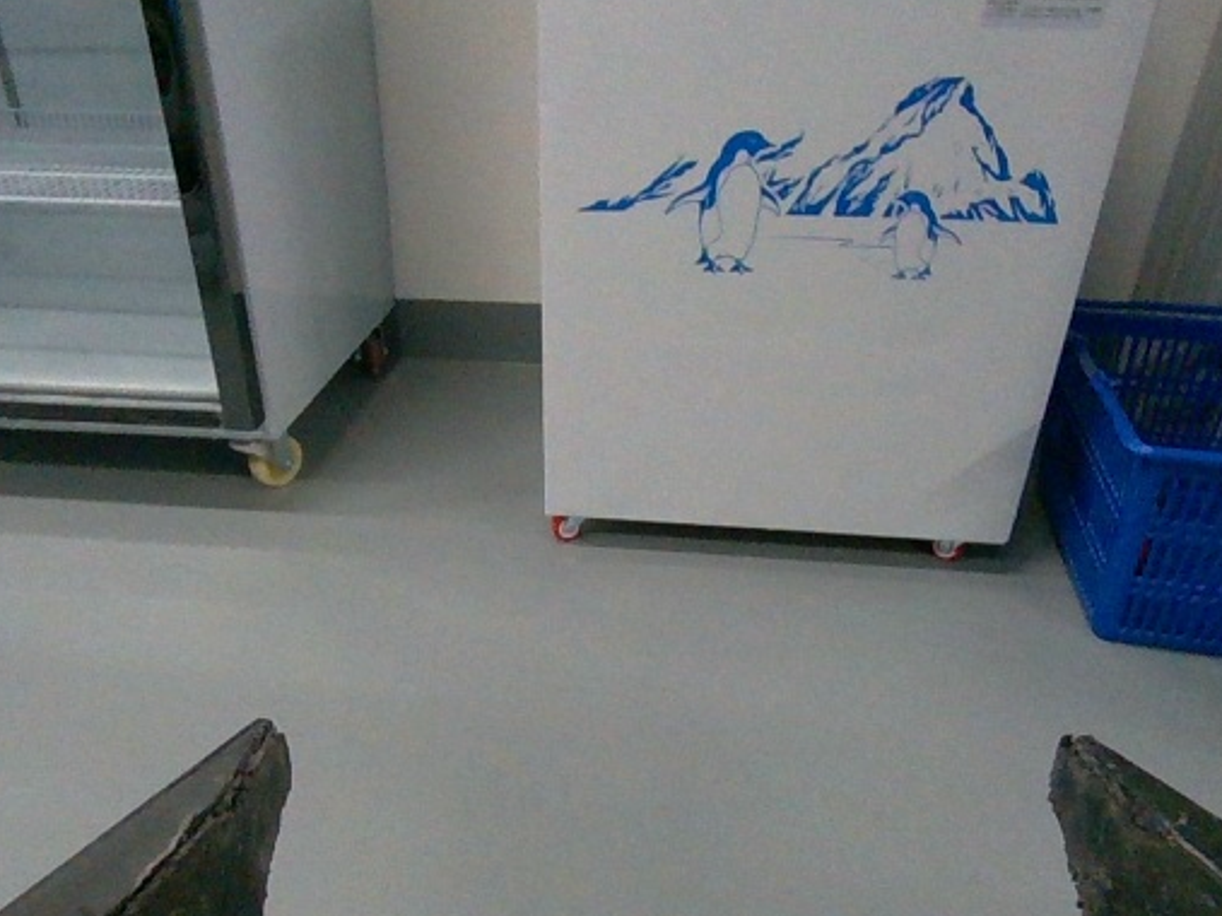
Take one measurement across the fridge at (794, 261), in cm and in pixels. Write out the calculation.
Actual span ≈ 46.8 cm
Endpoints: (543, 261), (1083, 261)
Apparent span = 1083 − 543 = 540 px
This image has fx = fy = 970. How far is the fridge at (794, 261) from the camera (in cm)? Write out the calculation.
Distance from the camera = focal length × actual span ÷ apparent span = 970 × 46.8 ÷ 540 = 84.1 cm
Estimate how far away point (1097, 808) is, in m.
0.09
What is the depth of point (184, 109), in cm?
84.8
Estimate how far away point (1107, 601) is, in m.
0.89
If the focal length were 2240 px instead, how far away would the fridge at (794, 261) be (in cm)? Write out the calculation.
Distance from the camera = focal length × actual span ÷ apparent span = 2240 × 46.8 ÷ 540 = 194.1 cm
